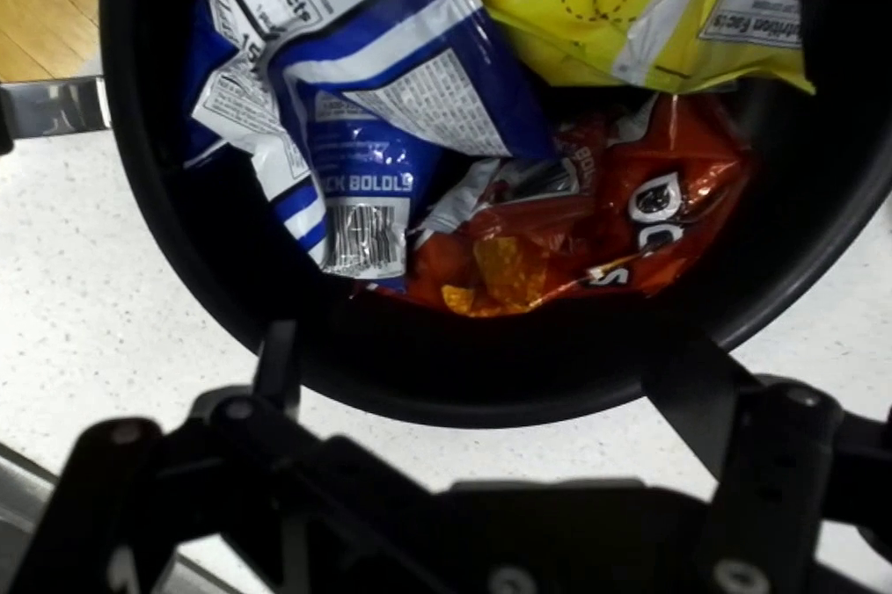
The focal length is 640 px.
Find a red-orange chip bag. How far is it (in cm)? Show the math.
Position in the image: (594, 223)
Endpoints: (410, 274), (750, 163)
Size in pixels = sqrt((750 - 410)^2 + (274 - 163)^2) = 358 px
Real size ≈ 12.5 cm
Depth = focal length * real size / size in pixels = 640 * 12.5 / 358 = 22.3 cm
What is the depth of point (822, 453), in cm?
9.1
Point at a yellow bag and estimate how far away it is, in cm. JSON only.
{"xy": [664, 25], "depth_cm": 18.0}
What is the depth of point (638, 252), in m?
0.234
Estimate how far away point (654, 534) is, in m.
0.083
